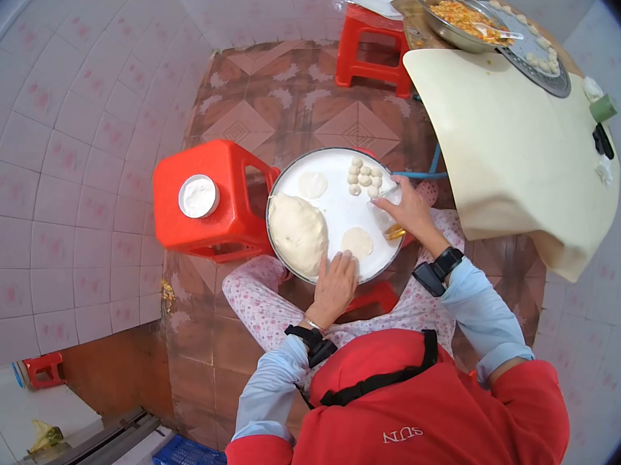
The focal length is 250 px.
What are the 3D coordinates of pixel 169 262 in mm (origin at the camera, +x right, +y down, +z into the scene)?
(-717, 155, 1123)

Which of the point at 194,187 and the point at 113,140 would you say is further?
the point at 113,140

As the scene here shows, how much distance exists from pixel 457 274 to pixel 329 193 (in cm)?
35.1

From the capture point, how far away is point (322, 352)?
0.446 m

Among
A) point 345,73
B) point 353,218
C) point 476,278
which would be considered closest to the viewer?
point 476,278

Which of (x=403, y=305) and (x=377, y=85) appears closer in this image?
(x=403, y=305)

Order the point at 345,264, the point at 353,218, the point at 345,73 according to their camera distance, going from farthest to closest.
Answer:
1. the point at 345,73
2. the point at 353,218
3. the point at 345,264

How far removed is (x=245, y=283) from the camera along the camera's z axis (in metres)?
0.604

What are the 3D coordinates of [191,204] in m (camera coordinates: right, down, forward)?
(-0.303, -0.073, 0.585)

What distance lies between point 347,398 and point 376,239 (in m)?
0.362

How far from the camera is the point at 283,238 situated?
21.91 inches

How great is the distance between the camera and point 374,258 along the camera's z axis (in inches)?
22.66

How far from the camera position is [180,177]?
2.135 feet

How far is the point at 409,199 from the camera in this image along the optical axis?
44.2 centimetres

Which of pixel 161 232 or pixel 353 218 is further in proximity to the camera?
pixel 161 232

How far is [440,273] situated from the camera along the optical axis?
0.393m

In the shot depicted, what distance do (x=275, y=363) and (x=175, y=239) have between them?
1.537ft

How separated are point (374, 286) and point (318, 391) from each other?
2.191 feet

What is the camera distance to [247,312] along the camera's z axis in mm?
572

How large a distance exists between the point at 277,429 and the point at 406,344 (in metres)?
0.276

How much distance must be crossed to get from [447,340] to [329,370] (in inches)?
11.16

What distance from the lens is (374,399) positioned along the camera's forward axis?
0.931 feet

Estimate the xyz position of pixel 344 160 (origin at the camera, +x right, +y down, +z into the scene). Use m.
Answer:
(0.085, -0.178, 0.595)
